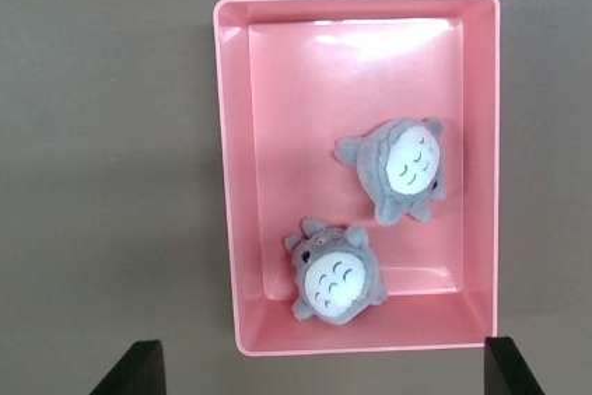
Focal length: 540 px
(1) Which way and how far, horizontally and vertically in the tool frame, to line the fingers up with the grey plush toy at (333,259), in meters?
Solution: Move the gripper 0.011 m left and 0.086 m down.
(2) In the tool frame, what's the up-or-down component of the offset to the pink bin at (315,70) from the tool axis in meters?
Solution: Jog 0.095 m up.
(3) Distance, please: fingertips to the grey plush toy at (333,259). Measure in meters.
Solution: I'd put it at 0.360 m.
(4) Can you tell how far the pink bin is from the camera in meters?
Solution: It's about 0.556 m away.
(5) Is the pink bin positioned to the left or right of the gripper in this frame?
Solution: The pink bin? left.
